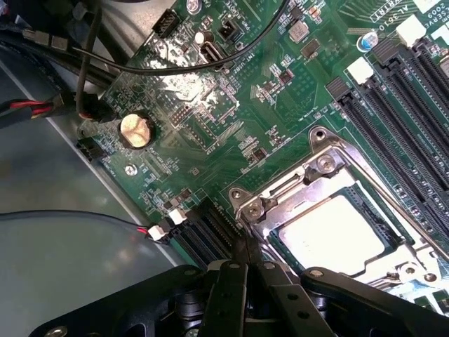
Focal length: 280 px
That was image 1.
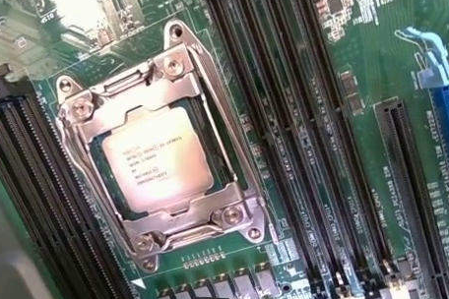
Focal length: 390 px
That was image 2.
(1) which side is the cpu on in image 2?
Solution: left
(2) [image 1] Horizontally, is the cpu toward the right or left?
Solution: right
